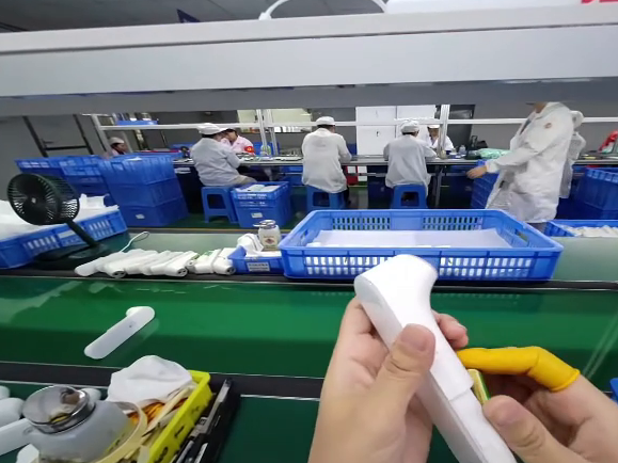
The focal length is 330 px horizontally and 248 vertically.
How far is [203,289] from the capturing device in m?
0.86

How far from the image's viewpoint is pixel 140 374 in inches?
15.83

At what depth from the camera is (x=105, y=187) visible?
4.27 m

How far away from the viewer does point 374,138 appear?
15.404 feet

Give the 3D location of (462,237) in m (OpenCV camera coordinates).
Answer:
(0.457, 0.023, 0.932)

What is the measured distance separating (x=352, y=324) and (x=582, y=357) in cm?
97.0

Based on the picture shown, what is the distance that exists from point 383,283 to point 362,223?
3.071 feet

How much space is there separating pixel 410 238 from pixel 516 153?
1.41 m

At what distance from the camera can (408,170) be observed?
3.37 m

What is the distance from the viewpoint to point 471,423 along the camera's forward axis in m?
0.12

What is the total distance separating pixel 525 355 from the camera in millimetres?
146

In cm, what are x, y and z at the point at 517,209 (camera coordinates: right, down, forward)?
(142.5, -20.3, 210.6)

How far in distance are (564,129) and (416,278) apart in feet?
7.57

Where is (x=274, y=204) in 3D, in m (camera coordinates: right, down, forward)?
(-0.334, -0.354, 3.651)

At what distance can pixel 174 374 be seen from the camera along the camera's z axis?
0.40m

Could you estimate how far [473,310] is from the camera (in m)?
0.72
